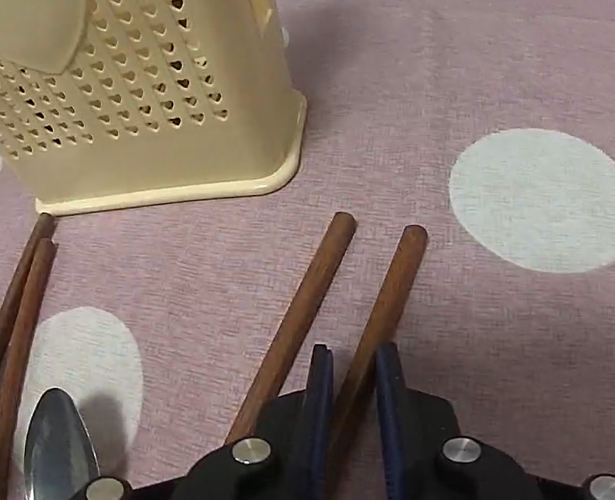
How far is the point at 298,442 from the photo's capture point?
8.6 centimetres

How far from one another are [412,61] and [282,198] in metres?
0.100

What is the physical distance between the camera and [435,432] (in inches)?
3.39

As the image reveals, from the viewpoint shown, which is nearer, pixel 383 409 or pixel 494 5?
pixel 383 409

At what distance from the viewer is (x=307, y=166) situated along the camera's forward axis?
185 millimetres

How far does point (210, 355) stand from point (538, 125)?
0.496ft

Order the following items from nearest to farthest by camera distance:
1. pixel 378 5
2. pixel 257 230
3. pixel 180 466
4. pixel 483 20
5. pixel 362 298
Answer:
pixel 180 466 → pixel 362 298 → pixel 257 230 → pixel 483 20 → pixel 378 5

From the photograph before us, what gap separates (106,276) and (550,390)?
158 millimetres

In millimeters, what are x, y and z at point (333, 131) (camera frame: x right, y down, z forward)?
(10, -49, 195)

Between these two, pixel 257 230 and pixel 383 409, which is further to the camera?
pixel 257 230

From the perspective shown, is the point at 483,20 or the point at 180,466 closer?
the point at 180,466

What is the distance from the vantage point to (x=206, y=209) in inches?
7.21

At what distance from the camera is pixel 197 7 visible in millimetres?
120

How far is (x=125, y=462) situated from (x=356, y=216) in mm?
112

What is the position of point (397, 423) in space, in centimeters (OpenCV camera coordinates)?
(1.7, 3.4, 8.9)

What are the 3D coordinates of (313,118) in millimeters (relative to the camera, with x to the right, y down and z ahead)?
(2, -57, 203)

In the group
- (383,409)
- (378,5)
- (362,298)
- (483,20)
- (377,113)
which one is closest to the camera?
(383,409)

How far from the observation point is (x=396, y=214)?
16.2 cm

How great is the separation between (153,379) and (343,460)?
66 millimetres

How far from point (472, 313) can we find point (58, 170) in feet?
0.561

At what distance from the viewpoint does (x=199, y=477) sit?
0.238ft

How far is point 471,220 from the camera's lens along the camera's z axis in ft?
0.502

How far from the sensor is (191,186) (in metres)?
0.185
